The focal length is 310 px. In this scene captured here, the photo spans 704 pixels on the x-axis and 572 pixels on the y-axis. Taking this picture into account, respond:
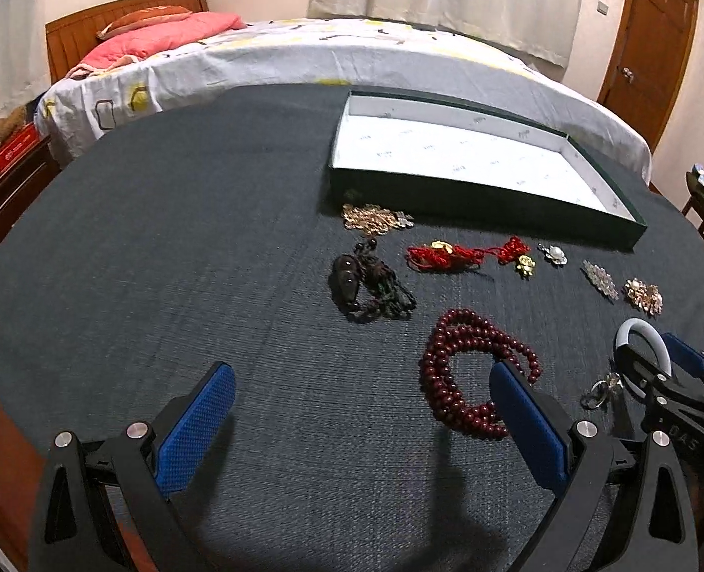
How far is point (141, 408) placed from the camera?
0.13m

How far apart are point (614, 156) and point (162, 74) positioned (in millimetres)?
1164

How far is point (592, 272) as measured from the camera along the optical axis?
0.20 meters

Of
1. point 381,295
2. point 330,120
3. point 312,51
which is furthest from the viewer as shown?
point 312,51

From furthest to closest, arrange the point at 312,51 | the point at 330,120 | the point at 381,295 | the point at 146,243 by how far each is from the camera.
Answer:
the point at 312,51, the point at 330,120, the point at 146,243, the point at 381,295

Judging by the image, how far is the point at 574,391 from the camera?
5.59 inches

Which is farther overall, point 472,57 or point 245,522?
point 472,57

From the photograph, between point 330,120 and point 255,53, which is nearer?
point 330,120

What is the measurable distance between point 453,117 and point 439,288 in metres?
0.29

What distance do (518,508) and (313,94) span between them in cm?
58.4

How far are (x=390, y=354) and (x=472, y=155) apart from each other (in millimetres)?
262

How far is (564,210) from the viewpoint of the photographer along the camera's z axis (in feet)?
0.71

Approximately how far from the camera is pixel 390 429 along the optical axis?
0.436 ft

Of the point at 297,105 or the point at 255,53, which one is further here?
the point at 255,53

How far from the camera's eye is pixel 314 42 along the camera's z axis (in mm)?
521

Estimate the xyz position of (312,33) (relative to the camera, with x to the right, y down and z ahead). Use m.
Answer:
(-0.130, -0.773, 0.707)

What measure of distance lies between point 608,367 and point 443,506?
147mm

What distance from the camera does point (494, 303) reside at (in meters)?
0.18

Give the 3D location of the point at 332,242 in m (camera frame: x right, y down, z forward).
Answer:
(-0.013, -0.029, 0.206)

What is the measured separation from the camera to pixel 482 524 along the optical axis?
0.10m

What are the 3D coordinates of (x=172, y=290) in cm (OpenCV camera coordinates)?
(-11.5, 0.4, 17.4)

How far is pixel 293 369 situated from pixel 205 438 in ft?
0.23

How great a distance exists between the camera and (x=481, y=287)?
0.19 metres
